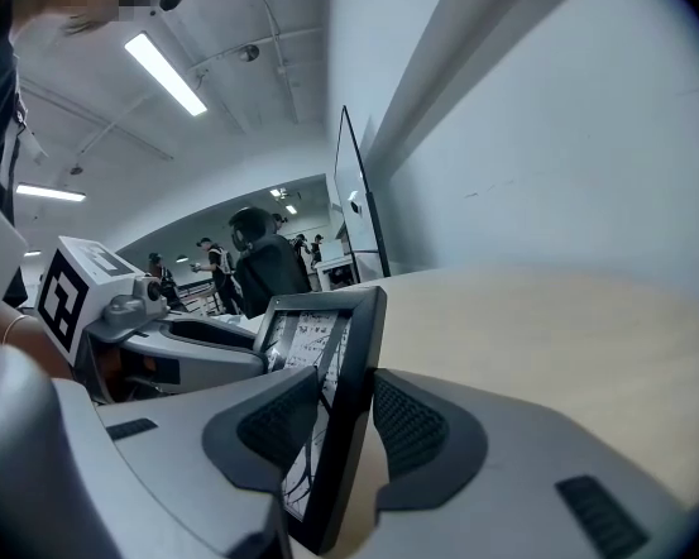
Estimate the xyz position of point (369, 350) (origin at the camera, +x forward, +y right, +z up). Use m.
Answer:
(0.103, 0.011, -0.040)

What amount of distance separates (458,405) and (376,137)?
1.231 m

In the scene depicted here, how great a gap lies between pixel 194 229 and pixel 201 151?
1878 mm

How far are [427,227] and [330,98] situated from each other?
188.6 cm

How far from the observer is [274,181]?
2.624 m

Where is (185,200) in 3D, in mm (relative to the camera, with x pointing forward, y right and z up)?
(2452, -2781, 1309)

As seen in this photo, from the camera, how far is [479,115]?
1.363ft

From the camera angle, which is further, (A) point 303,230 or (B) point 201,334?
(A) point 303,230

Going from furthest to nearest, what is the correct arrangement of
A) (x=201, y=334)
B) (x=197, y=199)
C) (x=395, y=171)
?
(x=197, y=199) > (x=395, y=171) > (x=201, y=334)

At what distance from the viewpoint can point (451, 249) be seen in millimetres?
839

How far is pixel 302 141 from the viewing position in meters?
2.508

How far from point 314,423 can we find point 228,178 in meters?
3.501

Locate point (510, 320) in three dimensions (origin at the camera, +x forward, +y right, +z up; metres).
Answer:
(0.224, 0.230, -0.061)

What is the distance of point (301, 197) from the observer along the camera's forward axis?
12.571 feet

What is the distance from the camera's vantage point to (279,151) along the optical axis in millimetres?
2503

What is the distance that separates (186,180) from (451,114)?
12.408ft

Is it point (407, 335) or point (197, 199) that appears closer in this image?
point (407, 335)

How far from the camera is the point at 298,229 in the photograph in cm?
401.5

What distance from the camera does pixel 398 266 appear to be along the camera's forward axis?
64.71 inches

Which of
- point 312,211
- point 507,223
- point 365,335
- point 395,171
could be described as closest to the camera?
point 365,335

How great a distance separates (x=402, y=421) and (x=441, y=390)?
24 millimetres

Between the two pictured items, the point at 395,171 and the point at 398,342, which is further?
the point at 395,171

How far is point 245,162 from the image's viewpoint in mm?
2470
